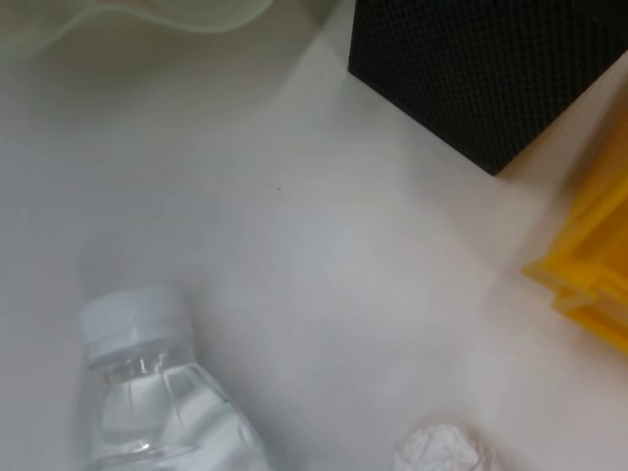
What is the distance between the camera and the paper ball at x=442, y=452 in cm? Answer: 20.4 cm from the camera.
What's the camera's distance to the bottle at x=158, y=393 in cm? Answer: Close to 18.7 cm.
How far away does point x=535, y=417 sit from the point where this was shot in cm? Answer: It's roughly 20.9 cm from the lens.
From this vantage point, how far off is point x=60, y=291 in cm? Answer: Close to 21.7 cm.
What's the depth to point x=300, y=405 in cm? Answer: Approximately 20.9 cm.
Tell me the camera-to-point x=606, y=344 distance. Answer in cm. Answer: It's about 21.3 cm away.
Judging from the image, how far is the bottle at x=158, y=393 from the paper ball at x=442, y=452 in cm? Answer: I get 9.7 cm.
